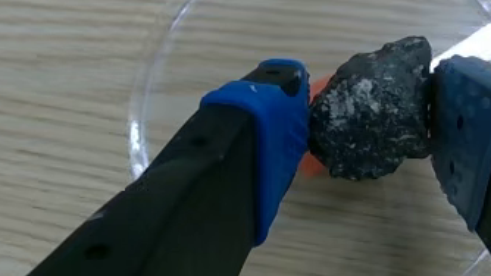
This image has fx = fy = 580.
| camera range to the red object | 13.3 cm. |
